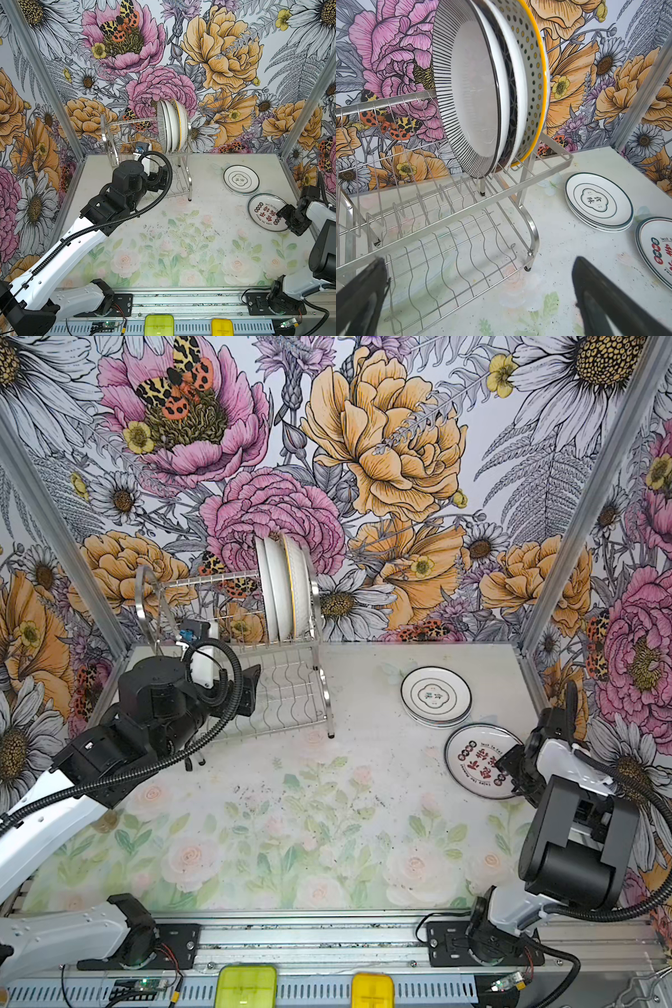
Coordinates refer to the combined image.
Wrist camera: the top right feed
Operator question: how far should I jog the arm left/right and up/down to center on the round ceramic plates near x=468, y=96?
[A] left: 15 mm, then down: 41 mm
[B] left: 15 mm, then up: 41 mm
B
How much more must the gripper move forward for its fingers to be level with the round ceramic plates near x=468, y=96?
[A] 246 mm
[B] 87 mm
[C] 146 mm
A
